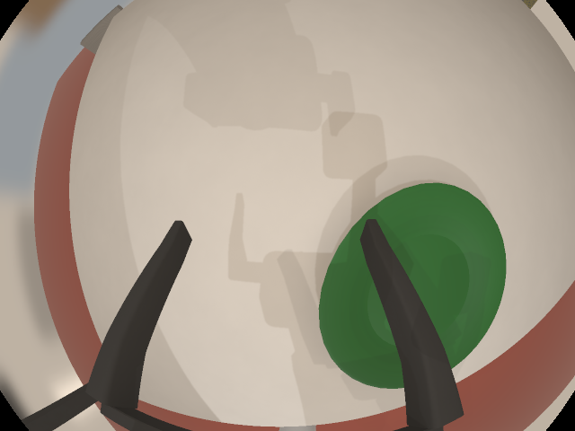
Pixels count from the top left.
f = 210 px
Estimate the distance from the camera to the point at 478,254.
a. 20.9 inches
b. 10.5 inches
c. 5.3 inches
c
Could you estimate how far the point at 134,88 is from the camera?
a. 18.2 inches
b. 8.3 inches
b
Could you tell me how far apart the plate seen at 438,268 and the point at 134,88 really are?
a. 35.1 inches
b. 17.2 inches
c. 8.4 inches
b
